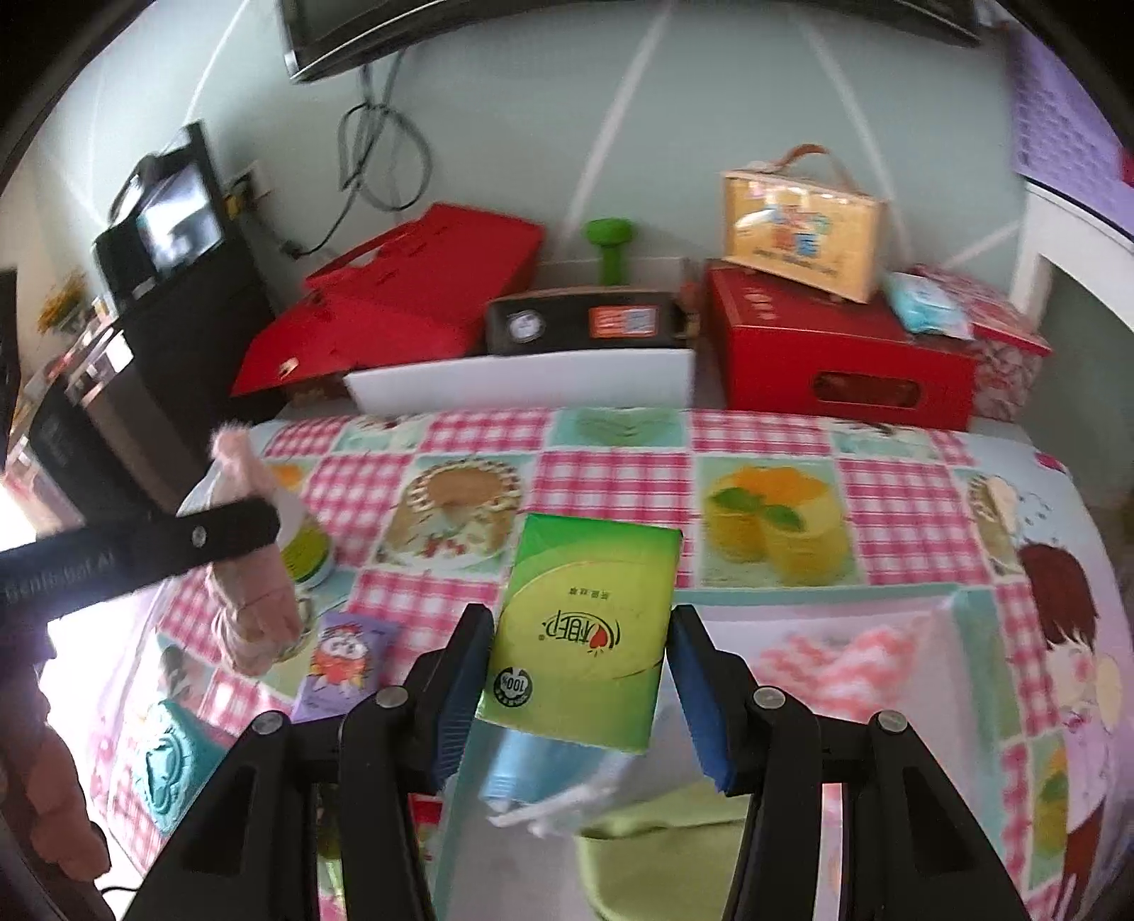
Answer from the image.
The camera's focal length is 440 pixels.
### Is a small leftward camera yaw a good way to centre the box at pixel column 816, row 234?
No.

### Would tapping the box at pixel column 816, row 234 from the left move it closer to the middle of the image?
No.

